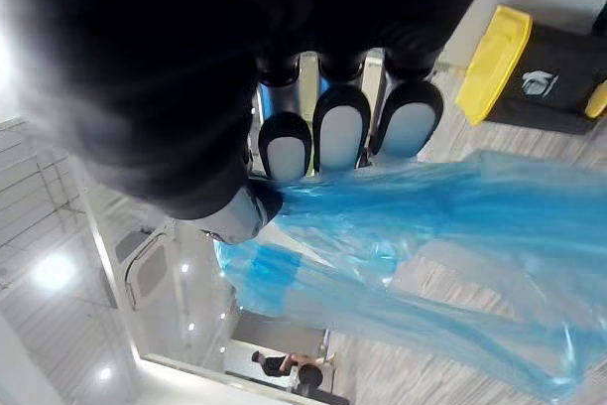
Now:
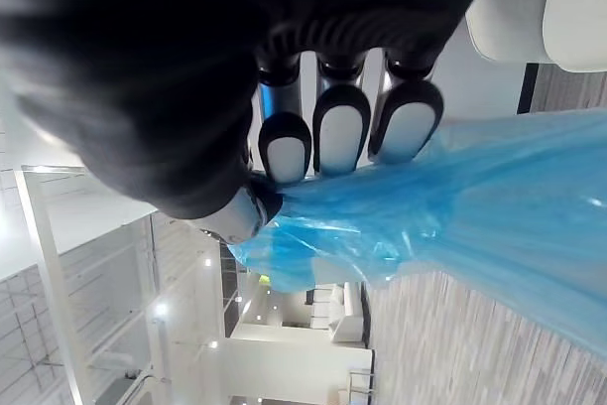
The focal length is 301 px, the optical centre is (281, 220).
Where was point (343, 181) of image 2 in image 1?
moved
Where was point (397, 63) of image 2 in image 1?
on the gripper
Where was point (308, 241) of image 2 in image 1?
moved
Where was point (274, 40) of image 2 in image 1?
on the gripper
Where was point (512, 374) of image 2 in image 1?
hidden
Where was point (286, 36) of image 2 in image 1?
on the gripper
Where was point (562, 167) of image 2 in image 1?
out of view
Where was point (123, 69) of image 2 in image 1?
on the gripper
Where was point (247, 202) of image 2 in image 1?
on the gripper
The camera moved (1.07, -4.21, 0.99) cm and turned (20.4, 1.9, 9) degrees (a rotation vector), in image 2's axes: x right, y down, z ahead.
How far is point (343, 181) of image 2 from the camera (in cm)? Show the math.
In image 1: it moved, so can't triangulate
Depth ≈ 10.6 cm
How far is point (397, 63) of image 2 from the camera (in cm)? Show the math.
In image 1: it moves with the camera, so can't triangulate
Depth ≈ 8.0 cm
